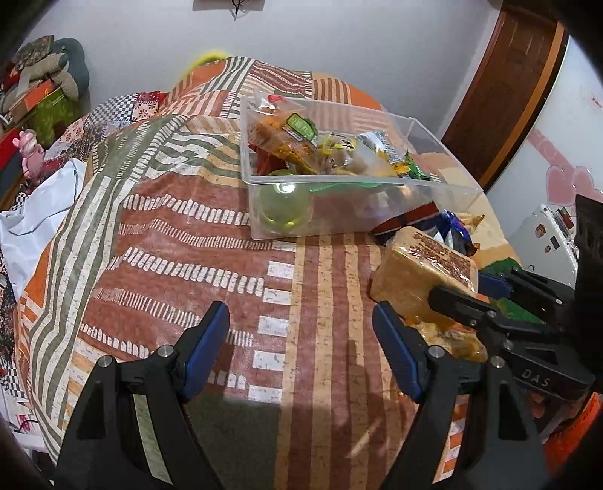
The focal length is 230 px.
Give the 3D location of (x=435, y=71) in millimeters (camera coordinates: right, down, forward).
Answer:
(1111, -1443, 1292)

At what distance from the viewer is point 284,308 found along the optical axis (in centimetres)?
16.0

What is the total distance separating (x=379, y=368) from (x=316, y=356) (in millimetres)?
47

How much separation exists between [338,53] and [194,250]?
1.636m

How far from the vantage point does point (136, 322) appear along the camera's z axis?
124 millimetres

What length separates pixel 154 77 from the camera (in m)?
0.928

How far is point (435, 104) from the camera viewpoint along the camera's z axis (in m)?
1.594

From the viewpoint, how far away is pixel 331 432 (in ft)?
0.343

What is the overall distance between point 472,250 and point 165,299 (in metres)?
0.250

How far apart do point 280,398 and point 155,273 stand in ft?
0.423

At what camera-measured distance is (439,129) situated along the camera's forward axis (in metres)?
1.839

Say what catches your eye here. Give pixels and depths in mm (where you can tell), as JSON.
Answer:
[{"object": "green ball", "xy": [285, 211], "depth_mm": 174}, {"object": "pack", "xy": [422, 271], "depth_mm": 136}, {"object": "clear plastic box", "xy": [339, 215]}, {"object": "striped bed cover", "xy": [181, 241], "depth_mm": 182}]

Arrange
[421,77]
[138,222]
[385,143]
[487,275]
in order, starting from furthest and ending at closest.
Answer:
[421,77]
[385,143]
[138,222]
[487,275]

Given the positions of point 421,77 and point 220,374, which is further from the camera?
point 421,77

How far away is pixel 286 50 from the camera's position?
107.1cm

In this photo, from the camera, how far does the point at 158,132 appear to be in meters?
0.230

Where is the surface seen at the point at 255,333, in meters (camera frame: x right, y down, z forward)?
(-0.032, 0.060, 0.145)

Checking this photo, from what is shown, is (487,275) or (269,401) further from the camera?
(487,275)
